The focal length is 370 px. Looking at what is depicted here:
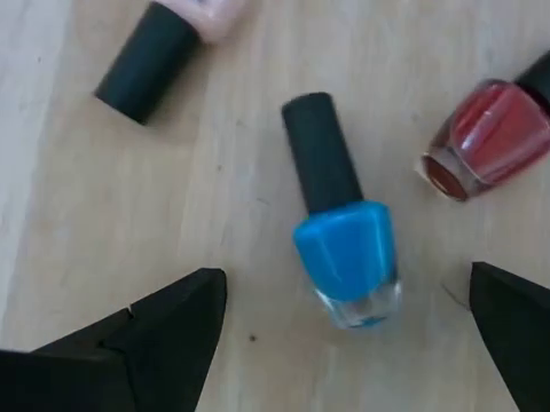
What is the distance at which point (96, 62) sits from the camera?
12.0 centimetres

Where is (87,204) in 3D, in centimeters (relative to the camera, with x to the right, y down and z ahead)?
(-5.5, 0.0, 11.6)

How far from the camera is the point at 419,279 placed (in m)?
0.10

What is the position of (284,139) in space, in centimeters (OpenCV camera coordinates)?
(0.3, -2.0, 11.2)

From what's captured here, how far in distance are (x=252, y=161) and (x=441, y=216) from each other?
0.06 m

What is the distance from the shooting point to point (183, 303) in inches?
3.14

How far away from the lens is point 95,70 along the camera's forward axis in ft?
0.39

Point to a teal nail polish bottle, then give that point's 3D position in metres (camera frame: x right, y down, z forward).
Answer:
[343, 247], at (0.017, 0.010, 0.092)

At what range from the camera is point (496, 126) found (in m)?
0.09

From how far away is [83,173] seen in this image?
11.7 cm

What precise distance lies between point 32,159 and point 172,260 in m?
0.05

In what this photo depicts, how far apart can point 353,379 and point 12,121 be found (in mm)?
128

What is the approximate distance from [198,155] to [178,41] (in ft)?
0.10

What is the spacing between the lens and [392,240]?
9.5cm

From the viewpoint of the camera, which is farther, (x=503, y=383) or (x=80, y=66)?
(x=80, y=66)

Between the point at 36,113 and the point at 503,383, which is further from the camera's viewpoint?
the point at 36,113

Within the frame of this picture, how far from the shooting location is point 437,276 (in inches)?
4.09

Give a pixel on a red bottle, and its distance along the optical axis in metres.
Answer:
(493, 131), 0.092 metres
